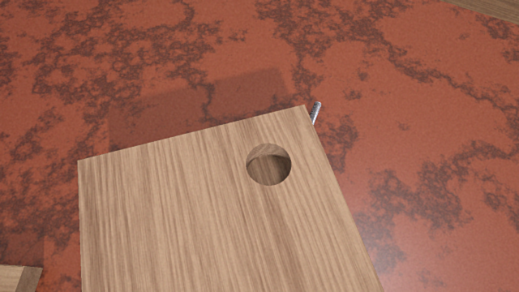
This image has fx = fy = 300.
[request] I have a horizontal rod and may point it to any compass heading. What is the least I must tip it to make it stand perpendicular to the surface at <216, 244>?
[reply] 90°
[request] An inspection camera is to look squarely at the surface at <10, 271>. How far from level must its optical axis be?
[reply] 90°
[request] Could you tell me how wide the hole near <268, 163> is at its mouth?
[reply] 3.5 centimeters
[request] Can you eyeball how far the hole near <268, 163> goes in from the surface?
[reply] 2.3 centimeters
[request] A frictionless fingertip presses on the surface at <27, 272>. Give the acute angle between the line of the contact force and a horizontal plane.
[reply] 0°
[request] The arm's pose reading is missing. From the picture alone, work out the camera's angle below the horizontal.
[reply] 64°
